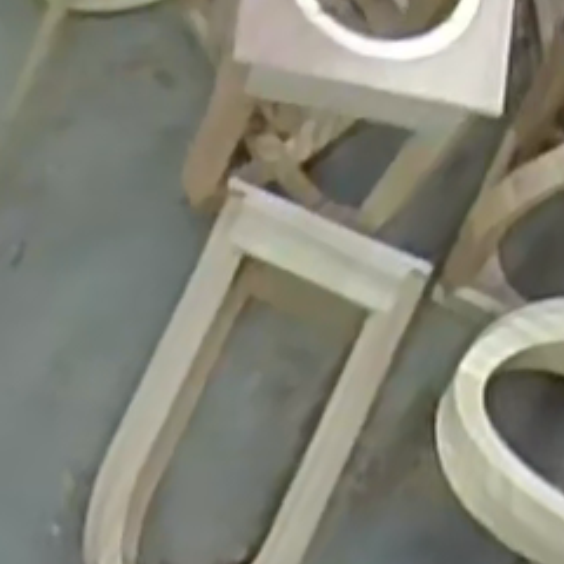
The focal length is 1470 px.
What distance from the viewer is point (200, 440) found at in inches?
36.42

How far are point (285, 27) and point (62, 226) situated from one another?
1.096 ft

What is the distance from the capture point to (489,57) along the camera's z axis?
68.4 cm

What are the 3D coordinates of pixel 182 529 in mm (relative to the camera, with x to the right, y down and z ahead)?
(-63, 155, 913)

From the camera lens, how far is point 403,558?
0.912 m

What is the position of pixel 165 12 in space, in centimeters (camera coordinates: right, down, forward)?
(-7.7, -17.6, 98.5)

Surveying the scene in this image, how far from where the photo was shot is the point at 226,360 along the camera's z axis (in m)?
0.934

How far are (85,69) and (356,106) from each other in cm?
32.2

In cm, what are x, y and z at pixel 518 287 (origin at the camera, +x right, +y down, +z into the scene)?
(15.3, 0.4, 96.0)

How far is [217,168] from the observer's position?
2.643 feet

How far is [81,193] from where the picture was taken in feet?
3.181

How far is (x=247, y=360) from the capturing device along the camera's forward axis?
36.68 inches

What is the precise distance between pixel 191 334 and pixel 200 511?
0.138 m

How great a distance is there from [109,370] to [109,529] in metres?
0.176

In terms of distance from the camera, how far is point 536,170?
72.9 centimetres

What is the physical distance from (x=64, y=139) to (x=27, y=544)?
26.1 cm

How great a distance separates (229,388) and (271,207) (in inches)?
5.61

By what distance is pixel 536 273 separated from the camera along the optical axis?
950 millimetres
